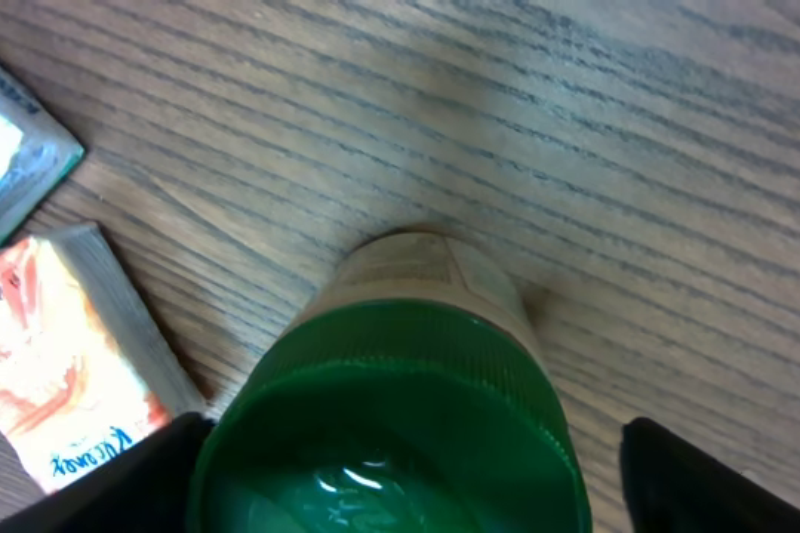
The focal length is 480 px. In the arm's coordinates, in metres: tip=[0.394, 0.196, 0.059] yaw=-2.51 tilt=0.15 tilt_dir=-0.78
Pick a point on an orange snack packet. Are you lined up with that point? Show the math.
Orange snack packet: pixel (71, 404)
Spot straight below the gripper: (427, 440)
Offset right in the picture ≈ -0.106 m
Offset up in the picture ≈ -0.020 m, after correcting for the viewing angle (in raw pixels, the point is above the landing spot)
Picture right, in the arm's axes = (cos(yaw), sin(yaw)) = (cos(-2.51), sin(-2.51)) = (-0.807, -0.590)
Picture up, in the arm's axes = (-sin(yaw), cos(yaw)) = (0.590, -0.807)
Move = offset right × picture right + offset up × picture up = -0.106 × (-0.807, -0.590) + (-0.020) × (0.590, -0.807) = (0.074, 0.079) m
Goal = tip + move = (0.394, 0.196) + (0.074, 0.079) = (0.468, 0.275) m
Distance to move = √(0.074² + 0.079²) = 0.108 m
Lined up (within 0.02 m)? 0.108 ≥ 0.02, so no
